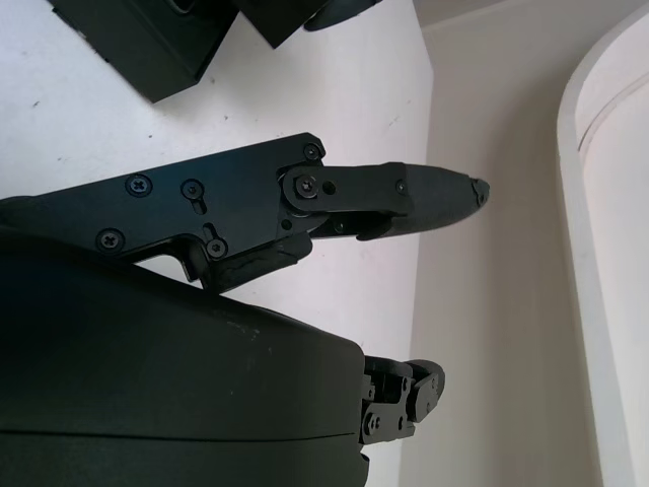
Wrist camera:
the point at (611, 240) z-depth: 86.2cm.
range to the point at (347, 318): 47.2cm.
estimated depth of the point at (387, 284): 61.6cm.
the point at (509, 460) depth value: 69.9cm.
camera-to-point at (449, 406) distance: 78.6cm.
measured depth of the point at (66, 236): 6.6cm.
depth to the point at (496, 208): 97.5cm.
